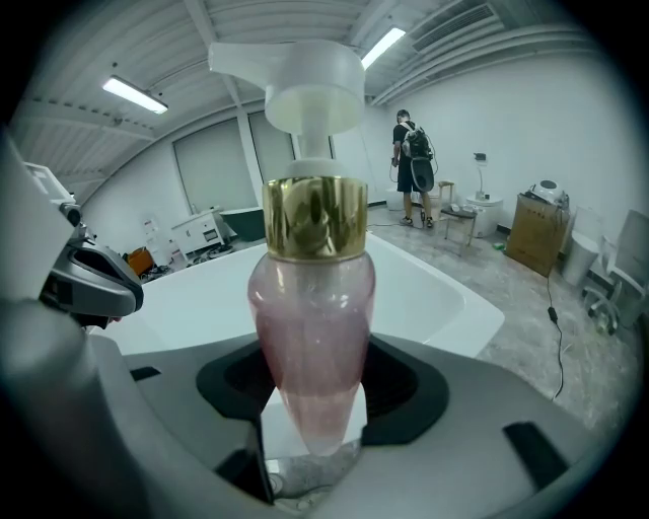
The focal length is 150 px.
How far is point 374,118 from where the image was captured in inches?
110.64

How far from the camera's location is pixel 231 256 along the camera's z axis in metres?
0.683

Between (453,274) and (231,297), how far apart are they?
5.223 ft

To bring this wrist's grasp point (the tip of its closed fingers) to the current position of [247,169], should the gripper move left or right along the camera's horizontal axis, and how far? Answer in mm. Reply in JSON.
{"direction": "left", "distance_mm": 1631}

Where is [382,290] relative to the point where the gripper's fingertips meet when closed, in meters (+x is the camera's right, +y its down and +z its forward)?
(0.191, 0.059, 0.356)

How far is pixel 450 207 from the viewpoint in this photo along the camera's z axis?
1277 millimetres

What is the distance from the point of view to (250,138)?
8.223 ft

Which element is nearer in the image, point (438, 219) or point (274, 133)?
point (438, 219)

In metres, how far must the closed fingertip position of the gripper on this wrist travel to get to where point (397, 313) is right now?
0.373

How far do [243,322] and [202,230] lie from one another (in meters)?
2.959

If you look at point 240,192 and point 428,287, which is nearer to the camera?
point 428,287

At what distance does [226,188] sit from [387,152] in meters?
3.866

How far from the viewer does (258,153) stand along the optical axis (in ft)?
9.081

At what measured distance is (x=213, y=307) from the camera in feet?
1.964

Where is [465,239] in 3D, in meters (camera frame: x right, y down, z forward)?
(1.753, -0.192, 1.502)

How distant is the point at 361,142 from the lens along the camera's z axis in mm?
3035

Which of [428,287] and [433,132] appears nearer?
[428,287]

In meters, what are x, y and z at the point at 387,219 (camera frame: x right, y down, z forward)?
(1.142, -0.649, 2.625)

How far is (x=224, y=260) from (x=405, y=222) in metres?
2.429

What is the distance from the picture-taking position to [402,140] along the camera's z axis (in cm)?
172.5

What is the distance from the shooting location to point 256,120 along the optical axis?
2438 millimetres

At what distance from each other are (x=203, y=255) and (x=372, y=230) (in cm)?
292.1

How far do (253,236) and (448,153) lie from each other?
388.7 cm

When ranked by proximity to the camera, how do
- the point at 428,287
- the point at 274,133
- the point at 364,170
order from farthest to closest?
the point at 364,170
the point at 274,133
the point at 428,287

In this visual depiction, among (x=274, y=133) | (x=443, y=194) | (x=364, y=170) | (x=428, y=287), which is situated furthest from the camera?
(x=364, y=170)

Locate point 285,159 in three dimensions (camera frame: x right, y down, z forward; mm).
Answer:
(-862, -2094, 2984)

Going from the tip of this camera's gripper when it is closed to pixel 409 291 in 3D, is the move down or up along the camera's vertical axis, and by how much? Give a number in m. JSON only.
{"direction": "down", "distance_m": 0.042}
